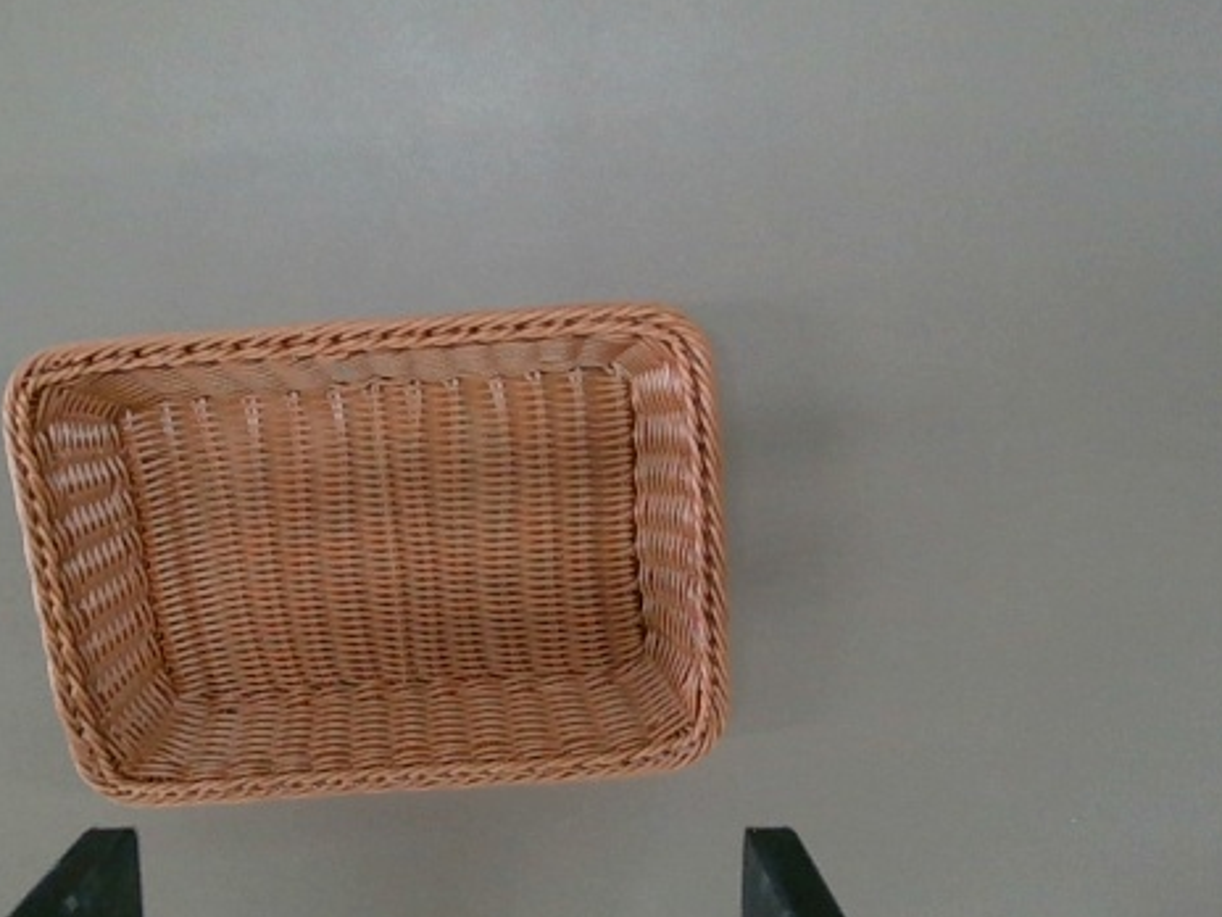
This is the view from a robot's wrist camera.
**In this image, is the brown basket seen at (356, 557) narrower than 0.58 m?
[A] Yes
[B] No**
A

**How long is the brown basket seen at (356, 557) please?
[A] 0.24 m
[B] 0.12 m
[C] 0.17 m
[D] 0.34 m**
D

